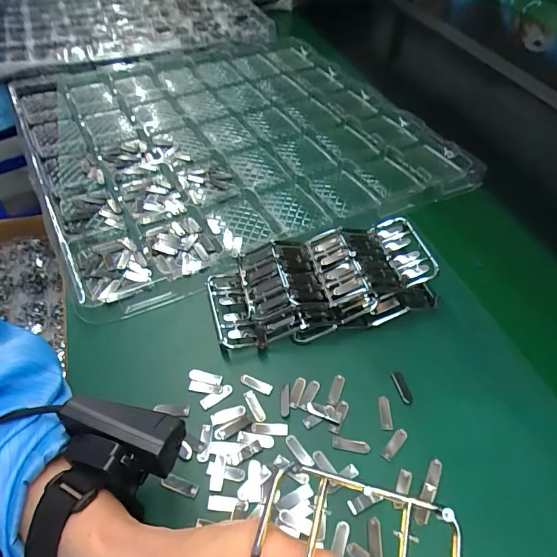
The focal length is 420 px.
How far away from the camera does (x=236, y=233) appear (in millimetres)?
476

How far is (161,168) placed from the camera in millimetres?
552

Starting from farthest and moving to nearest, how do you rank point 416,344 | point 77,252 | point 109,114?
1. point 109,114
2. point 77,252
3. point 416,344

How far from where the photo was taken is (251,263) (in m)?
0.42

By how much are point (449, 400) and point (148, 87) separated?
2.159ft

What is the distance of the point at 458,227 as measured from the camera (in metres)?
0.50

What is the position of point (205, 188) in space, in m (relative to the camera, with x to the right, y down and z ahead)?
(-0.090, -0.111, 0.526)

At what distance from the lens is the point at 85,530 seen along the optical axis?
20.1 centimetres

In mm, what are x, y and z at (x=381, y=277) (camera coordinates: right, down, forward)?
(97, -1, 394)

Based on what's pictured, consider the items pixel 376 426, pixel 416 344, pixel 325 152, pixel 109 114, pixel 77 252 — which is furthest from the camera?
pixel 109 114

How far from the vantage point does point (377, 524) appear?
28.1 centimetres

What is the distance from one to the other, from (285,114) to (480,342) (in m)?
0.45

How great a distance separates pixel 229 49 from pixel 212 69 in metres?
0.07

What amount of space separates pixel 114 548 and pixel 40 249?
962 mm

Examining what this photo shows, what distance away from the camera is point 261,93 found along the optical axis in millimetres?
708

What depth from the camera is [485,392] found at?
353mm

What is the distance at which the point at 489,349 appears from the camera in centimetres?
38.4

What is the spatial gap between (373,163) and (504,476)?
1.352ft

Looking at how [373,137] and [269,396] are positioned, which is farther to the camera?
[373,137]

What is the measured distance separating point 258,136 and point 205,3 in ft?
1.57

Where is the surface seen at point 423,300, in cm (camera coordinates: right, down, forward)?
(14.1, 2.1, 40.9)

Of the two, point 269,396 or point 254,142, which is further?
point 254,142

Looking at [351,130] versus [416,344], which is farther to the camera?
[351,130]
